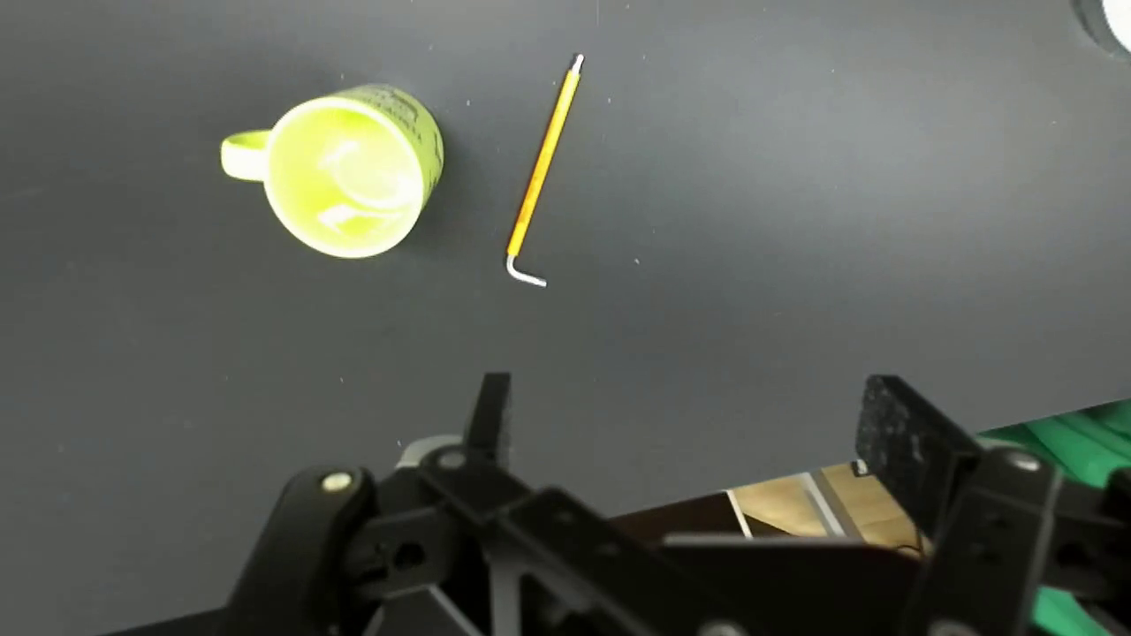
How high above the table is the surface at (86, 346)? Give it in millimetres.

It's 0 mm up.

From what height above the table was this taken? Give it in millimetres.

The camera is at 458 mm.

